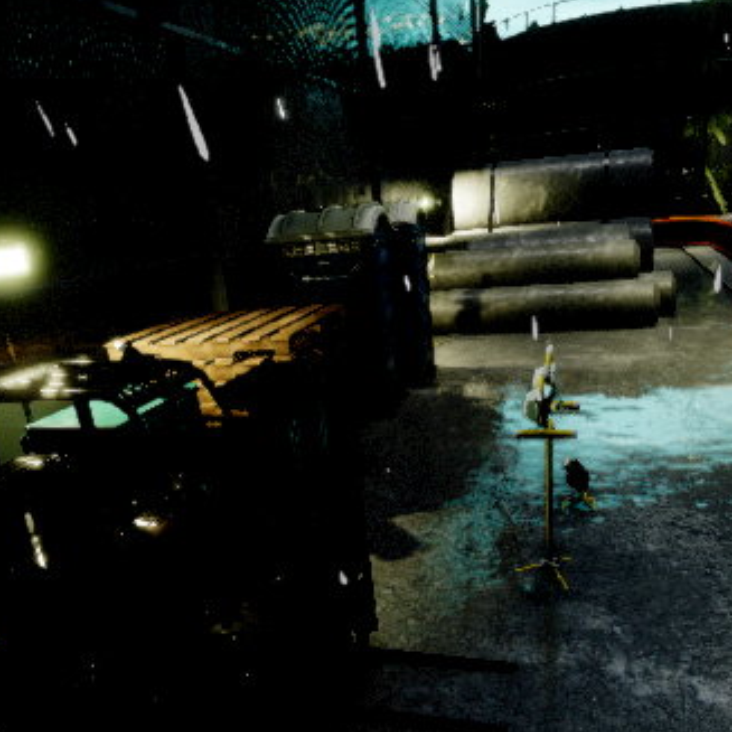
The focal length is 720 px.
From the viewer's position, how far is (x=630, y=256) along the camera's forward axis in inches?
616

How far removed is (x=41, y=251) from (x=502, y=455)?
17.7 ft

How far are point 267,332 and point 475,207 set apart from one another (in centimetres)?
1566

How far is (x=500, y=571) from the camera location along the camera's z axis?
5.90 m

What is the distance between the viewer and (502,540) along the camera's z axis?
646cm

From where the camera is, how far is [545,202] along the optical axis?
2103 centimetres

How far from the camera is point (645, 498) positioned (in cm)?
704

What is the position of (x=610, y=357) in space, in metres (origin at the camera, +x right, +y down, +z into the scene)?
(4.51, -0.08, 13.10)

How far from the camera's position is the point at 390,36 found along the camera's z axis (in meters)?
19.1

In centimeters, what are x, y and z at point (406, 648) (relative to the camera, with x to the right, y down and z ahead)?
(30, 207, 497)

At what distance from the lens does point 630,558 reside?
5884mm

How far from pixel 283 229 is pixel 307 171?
3399 mm

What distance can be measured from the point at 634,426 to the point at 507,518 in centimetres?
321

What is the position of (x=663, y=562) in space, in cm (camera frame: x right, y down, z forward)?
(252, 168, 575)

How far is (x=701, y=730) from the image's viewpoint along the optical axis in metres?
3.83

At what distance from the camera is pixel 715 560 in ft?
18.7

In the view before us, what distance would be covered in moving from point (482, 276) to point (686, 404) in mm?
7394
